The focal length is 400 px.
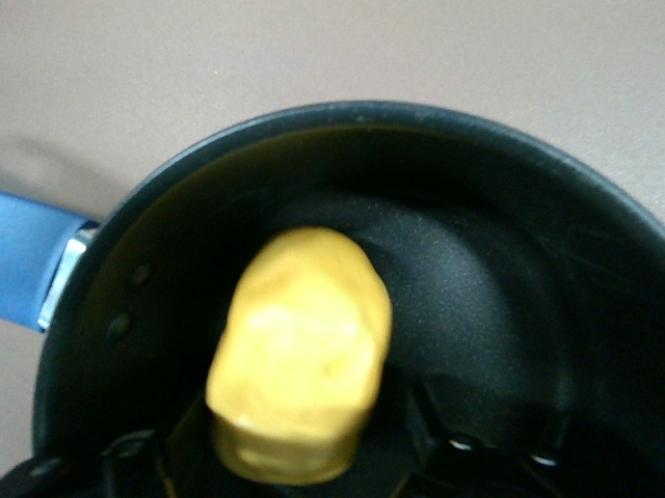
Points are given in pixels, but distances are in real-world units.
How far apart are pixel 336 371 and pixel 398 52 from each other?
12.7 cm

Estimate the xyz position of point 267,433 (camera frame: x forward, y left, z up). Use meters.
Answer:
(0.125, 0.021, -0.057)

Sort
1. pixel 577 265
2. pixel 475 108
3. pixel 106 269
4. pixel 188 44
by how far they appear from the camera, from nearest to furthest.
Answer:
pixel 106 269
pixel 577 265
pixel 475 108
pixel 188 44

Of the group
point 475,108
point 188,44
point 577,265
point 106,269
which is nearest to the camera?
point 106,269

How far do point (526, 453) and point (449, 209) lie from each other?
0.087 m

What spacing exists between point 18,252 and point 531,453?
0.149 metres

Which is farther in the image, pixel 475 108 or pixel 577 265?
pixel 475 108

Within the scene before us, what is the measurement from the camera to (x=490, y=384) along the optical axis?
160 millimetres

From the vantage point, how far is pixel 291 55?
6.72 inches

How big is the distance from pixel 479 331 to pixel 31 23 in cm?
25.3

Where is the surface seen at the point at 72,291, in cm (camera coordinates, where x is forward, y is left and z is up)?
(10.0, 6.6, -1.0)

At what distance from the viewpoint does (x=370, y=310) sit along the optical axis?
0.423 feet

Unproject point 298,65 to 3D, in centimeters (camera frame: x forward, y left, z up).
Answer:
(17.0, 1.5, 7.9)

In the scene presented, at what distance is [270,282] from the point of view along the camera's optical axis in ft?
0.419

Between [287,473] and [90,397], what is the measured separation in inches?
2.53

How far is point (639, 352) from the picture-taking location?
0.112m

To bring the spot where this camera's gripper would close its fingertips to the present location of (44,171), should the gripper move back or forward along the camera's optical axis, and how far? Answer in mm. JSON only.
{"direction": "forward", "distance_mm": 33}

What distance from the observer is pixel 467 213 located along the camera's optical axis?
0.154m

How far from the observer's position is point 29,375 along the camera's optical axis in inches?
8.02

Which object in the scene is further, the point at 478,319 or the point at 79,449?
the point at 478,319

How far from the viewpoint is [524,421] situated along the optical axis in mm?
158

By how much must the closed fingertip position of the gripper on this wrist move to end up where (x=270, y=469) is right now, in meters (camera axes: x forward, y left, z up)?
(-0.035, 0.010, -0.011)

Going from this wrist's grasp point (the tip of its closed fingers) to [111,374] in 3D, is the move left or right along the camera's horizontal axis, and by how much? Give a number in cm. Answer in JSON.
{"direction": "left", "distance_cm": 5.8}

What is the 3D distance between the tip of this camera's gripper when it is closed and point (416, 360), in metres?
0.046

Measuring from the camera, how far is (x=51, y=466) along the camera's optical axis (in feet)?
0.325

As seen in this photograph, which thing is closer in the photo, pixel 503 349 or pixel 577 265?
pixel 577 265

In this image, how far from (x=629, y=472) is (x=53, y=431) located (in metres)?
0.163
